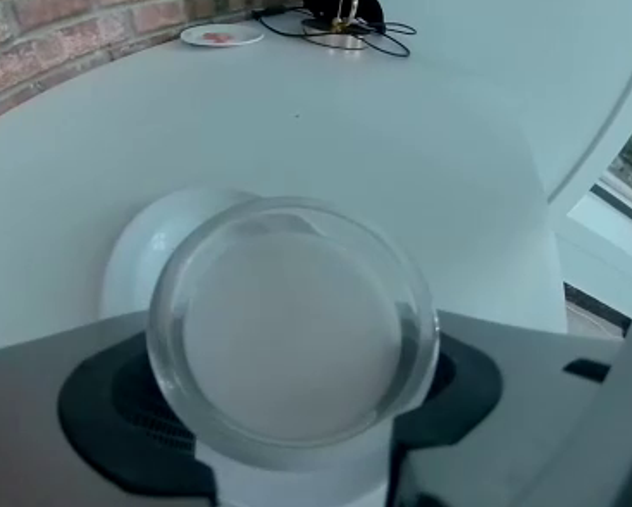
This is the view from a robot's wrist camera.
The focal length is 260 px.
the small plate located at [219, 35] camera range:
32 centimeters.
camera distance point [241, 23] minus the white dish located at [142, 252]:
29 centimeters.
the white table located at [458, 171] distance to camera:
22 centimeters.
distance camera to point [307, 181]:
19 centimeters.
